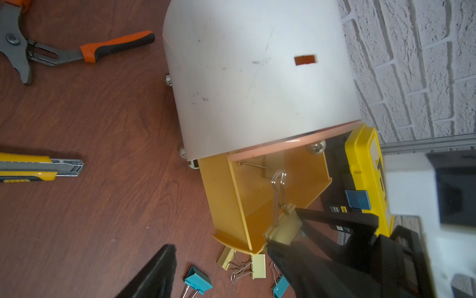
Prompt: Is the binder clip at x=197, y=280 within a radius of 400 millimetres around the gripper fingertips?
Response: Yes

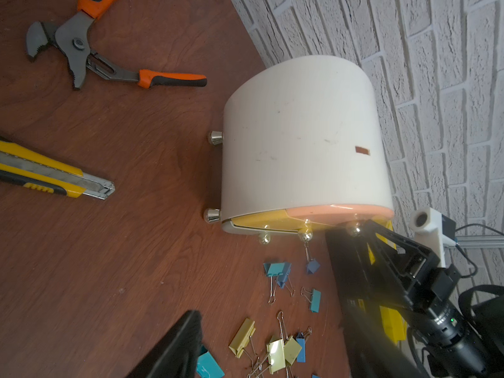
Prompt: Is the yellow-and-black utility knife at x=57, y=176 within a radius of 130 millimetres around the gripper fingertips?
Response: No

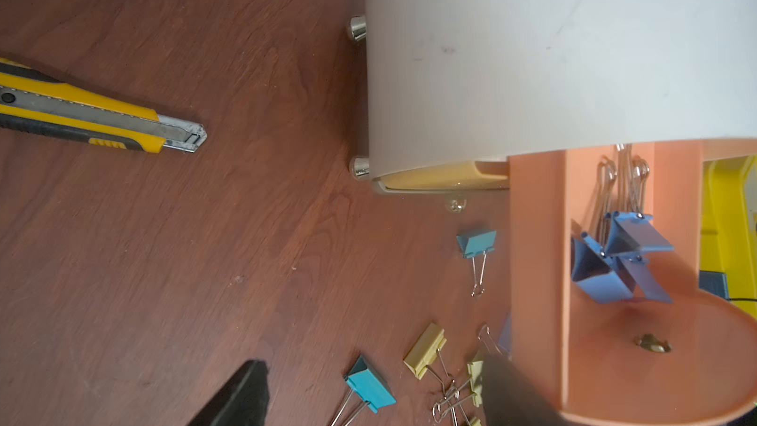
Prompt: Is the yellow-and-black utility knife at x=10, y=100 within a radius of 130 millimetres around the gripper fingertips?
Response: No

